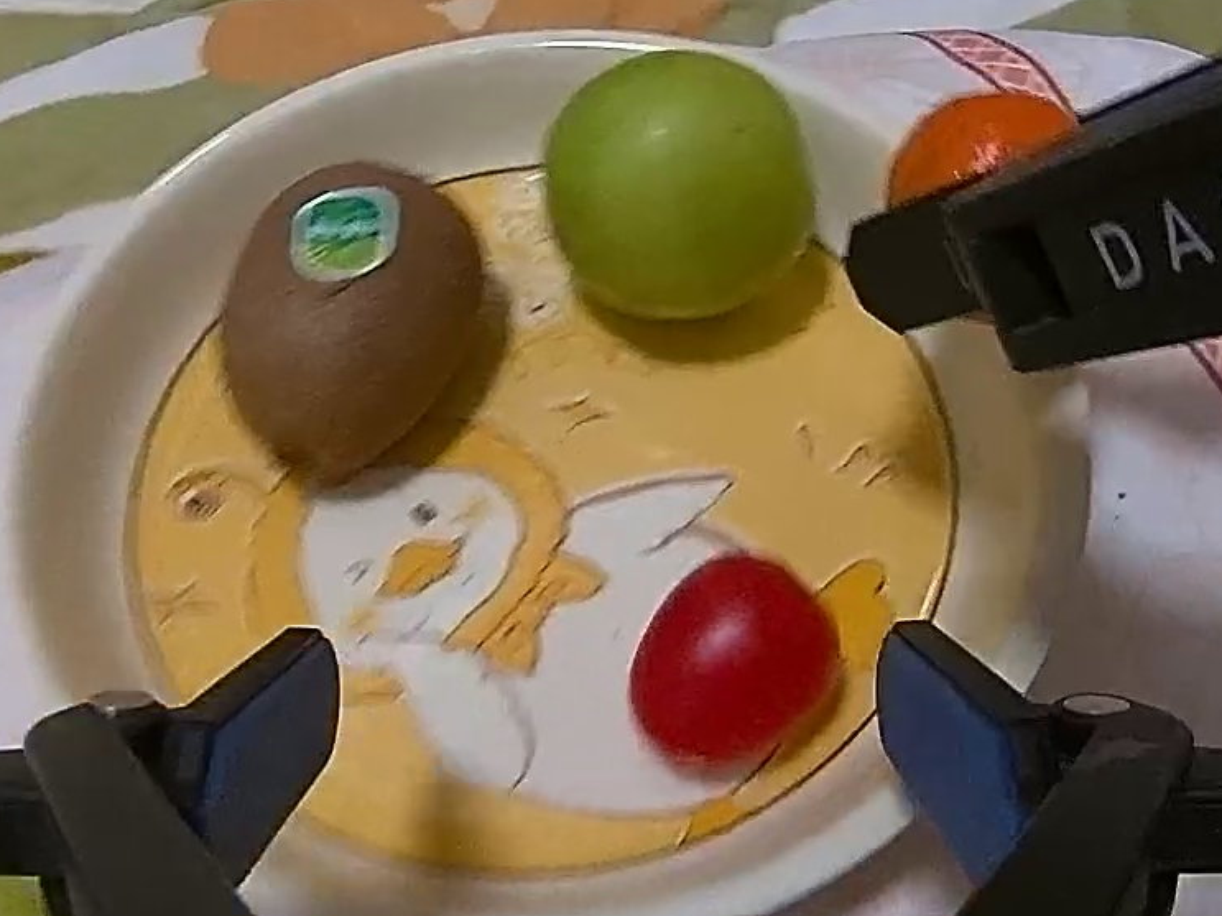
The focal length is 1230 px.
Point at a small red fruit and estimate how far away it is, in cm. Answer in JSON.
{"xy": [731, 658], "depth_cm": 18.8}
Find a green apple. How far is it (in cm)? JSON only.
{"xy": [678, 186], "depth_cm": 22.6}
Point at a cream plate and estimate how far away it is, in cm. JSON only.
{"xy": [86, 383], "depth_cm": 23.2}
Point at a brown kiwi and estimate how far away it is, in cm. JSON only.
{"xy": [352, 337], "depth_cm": 21.9}
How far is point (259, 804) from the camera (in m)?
0.122
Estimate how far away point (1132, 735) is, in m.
0.098
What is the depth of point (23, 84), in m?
0.609
